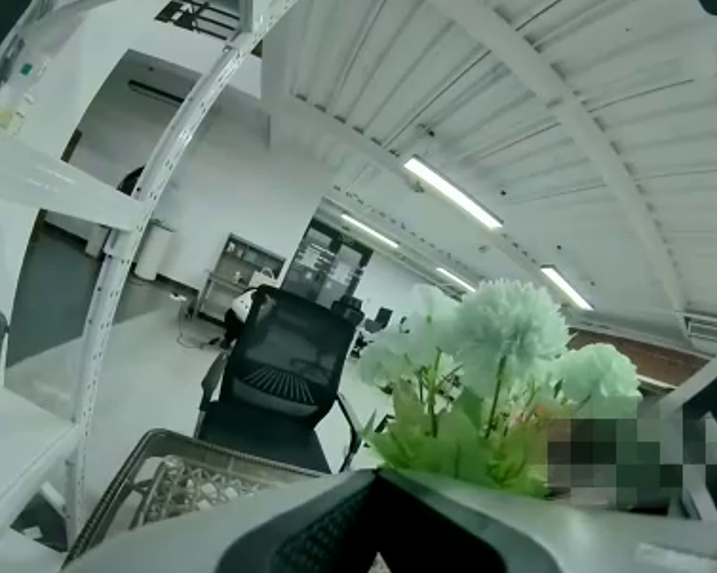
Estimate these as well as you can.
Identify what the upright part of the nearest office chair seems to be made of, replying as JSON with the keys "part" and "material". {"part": "chair back", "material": "mesh"}
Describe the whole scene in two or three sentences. This is a tilted, wide-angle view of a large indoor workspace with a pale ribbed ceiling and long bright lights. An office chair stands beyond a basket, with pale flowers and green leaves to the right and a metal shelving frame to the left. Further back are a shelf unit against the wall and some more office furniture, and a patch on the right of the image is pixelated.
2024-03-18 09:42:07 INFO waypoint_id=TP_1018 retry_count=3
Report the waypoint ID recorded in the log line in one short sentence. The waypoint ID is TP_1018.
What is the Euclidean distance between point <278, 179> and the flowers near <503, 383> (meters)? Answer in JSON. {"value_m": 4.43}
Please report the distance between the lens and the flowers near <503, 383>. Report lengths in meters. Answer in JSON. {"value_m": 0.14}
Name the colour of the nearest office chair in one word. Black
